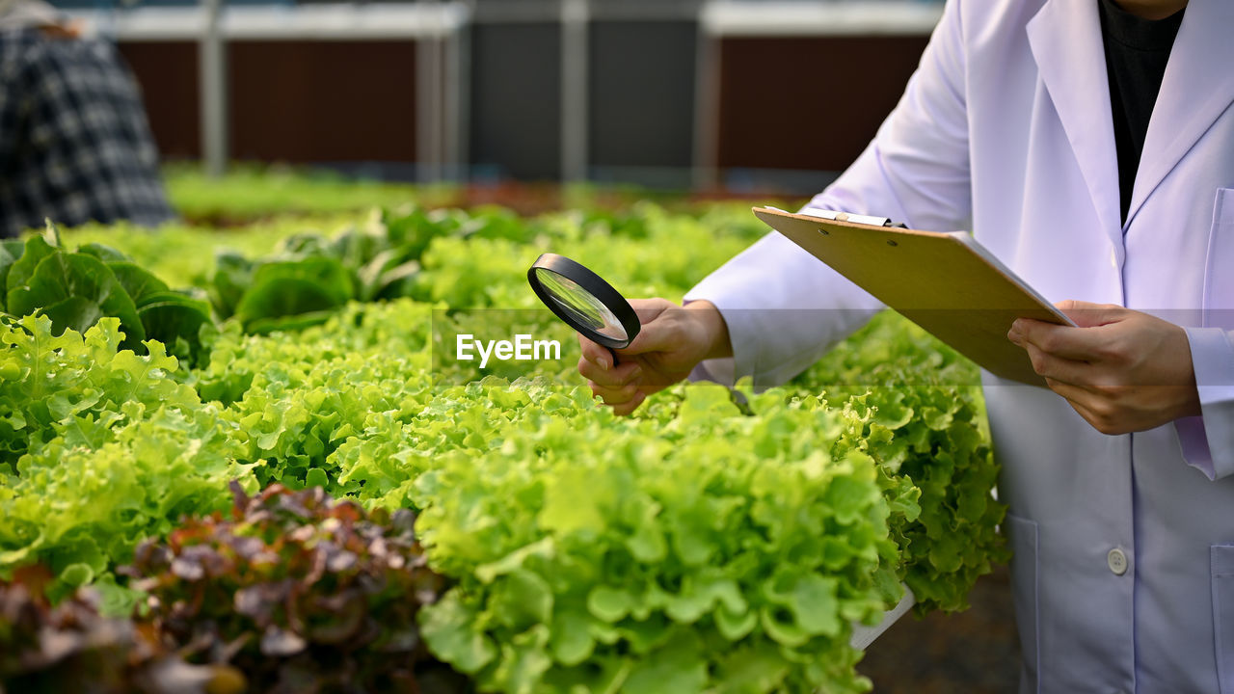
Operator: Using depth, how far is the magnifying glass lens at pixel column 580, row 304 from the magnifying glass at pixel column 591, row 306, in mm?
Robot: 16 millimetres
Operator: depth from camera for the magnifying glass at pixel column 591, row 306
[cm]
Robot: 114.5 centimetres
